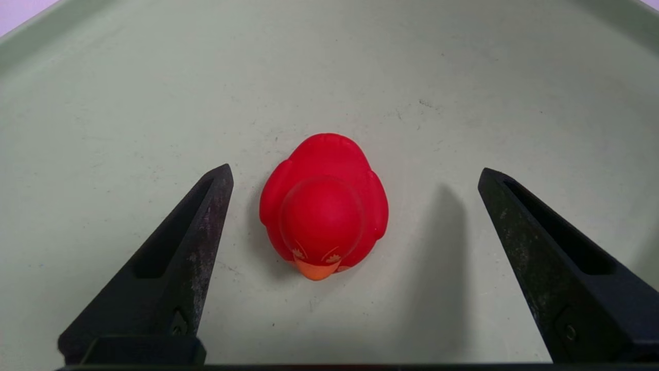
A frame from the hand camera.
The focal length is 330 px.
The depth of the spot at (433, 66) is 6.3 in.
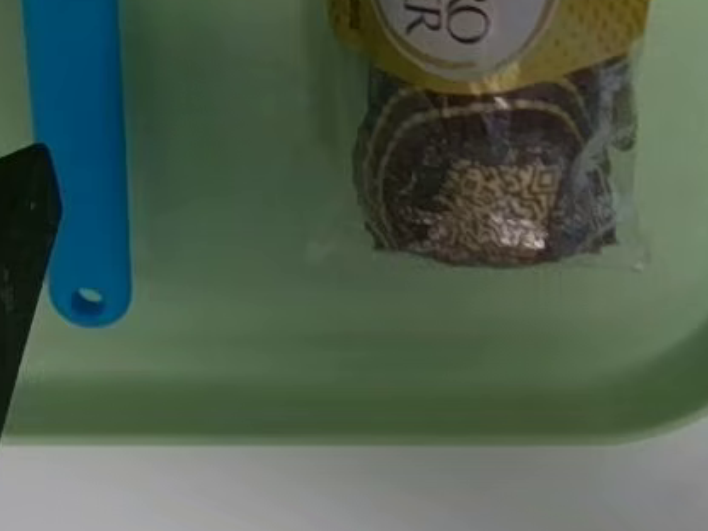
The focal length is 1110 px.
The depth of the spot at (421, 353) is 8.7 in.
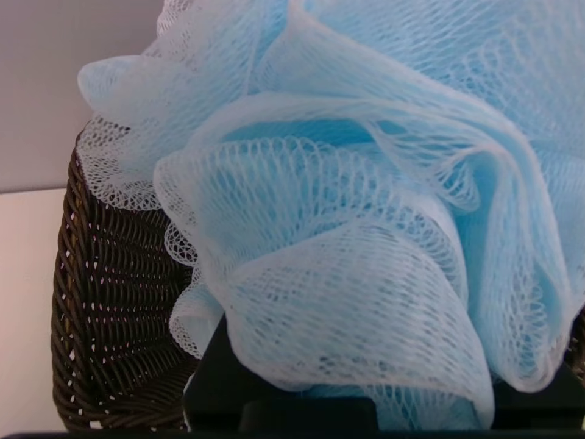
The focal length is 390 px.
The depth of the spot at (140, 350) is 10.3 in.
